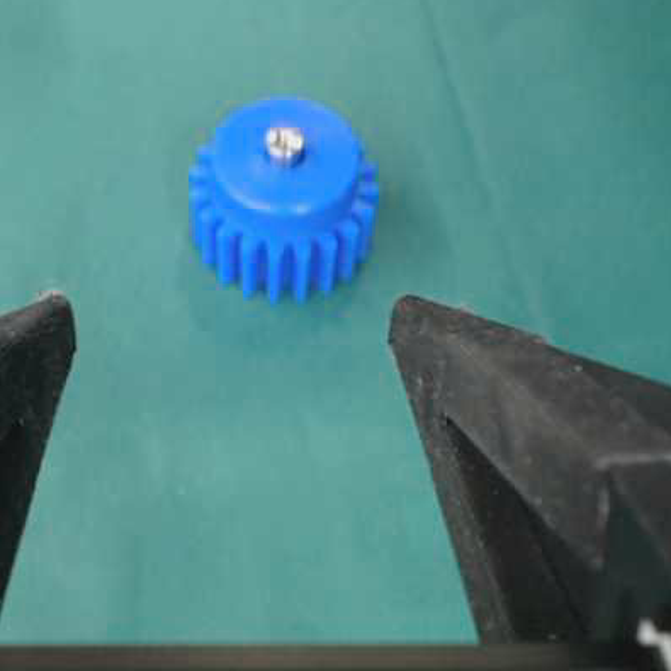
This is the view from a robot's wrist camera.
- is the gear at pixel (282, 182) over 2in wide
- Yes
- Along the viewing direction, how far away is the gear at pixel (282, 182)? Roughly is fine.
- The gear at pixel (282, 182) sits about 14in away.
